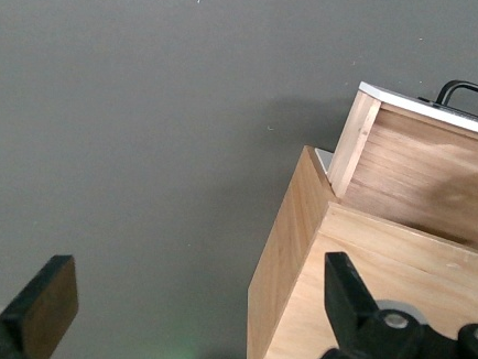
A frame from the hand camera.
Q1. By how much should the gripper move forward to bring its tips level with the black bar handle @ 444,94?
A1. Still 0.300 meters.

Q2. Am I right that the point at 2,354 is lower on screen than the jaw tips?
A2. Yes.

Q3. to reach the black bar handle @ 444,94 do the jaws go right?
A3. Yes.

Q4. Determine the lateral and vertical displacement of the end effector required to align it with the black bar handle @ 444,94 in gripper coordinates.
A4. Shift 0.241 meters right and 0.064 meters up.

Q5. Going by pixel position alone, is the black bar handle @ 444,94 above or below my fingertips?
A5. The black bar handle @ 444,94 appears above the fingertips in the photo.

